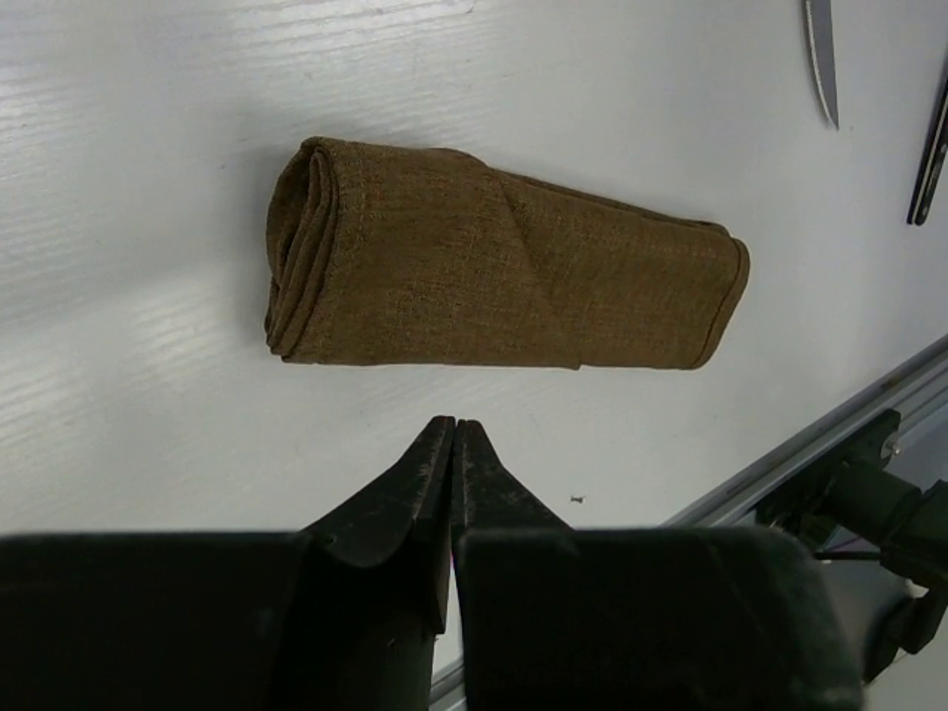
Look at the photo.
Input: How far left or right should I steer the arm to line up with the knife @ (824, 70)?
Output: Right 20.7 centimeters
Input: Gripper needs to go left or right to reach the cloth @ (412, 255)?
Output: Left
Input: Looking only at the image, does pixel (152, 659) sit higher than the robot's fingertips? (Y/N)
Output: N
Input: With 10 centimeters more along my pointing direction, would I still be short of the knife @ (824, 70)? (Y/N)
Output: Y
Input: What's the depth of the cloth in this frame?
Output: 21.9 centimeters
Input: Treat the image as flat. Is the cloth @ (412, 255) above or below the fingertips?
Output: Above
